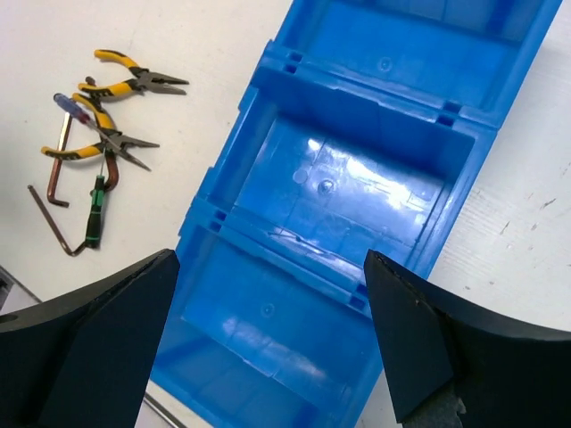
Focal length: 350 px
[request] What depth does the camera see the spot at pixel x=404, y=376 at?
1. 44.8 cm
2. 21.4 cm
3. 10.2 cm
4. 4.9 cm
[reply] 3
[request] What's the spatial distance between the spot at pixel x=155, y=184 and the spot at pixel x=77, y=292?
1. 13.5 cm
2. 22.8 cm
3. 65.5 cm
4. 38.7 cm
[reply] 4
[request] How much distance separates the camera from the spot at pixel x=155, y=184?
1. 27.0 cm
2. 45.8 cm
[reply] 2
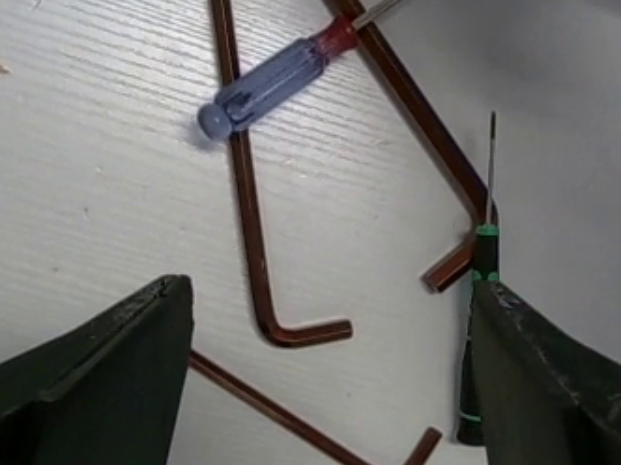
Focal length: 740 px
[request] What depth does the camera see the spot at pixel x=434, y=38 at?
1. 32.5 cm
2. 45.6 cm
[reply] 1
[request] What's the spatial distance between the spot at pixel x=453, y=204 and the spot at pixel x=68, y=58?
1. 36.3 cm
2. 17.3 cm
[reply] 2
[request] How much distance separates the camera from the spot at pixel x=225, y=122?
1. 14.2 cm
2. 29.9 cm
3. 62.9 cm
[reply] 2
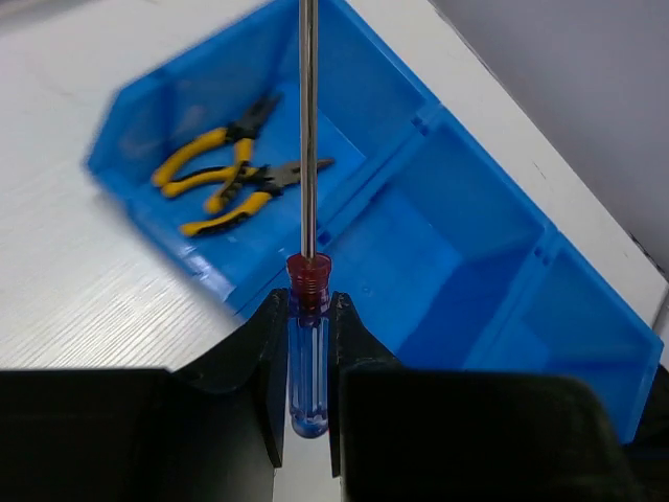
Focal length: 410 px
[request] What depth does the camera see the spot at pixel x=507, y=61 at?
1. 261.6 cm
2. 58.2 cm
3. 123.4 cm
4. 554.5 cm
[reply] 2
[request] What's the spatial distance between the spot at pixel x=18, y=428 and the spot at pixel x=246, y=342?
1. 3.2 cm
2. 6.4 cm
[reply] 2
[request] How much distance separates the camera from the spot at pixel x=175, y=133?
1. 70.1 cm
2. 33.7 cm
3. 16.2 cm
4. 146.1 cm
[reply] 2
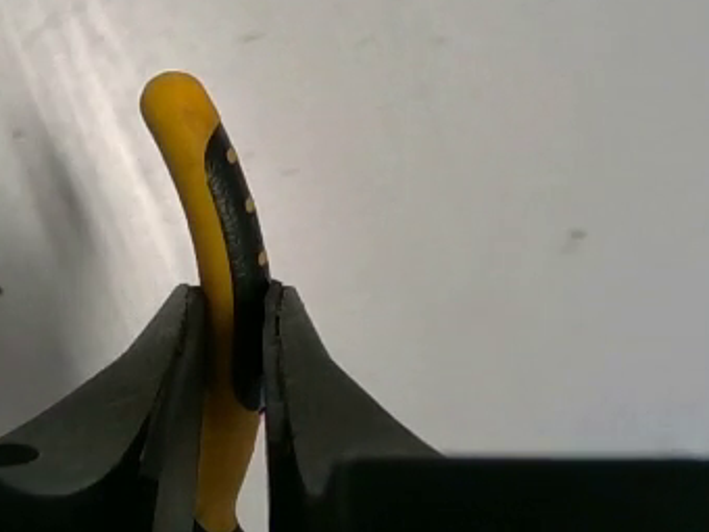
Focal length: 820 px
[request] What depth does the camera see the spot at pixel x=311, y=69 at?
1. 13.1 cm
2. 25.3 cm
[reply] 2
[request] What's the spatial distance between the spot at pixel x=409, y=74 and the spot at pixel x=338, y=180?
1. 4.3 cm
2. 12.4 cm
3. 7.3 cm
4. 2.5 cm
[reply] 1
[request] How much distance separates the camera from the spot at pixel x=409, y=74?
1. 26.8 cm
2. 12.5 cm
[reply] 1
